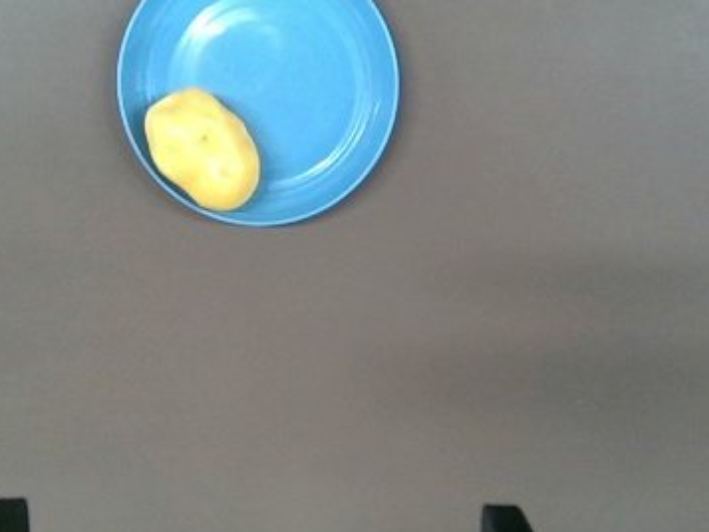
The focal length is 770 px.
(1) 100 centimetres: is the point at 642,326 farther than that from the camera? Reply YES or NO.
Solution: NO
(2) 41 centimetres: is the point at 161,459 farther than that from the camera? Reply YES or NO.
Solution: YES
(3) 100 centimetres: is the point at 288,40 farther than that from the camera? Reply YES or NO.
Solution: NO
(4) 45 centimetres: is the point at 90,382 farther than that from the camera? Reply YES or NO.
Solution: YES
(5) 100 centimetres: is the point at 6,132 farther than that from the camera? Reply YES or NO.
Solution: NO
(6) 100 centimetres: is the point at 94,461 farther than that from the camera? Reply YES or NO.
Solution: NO
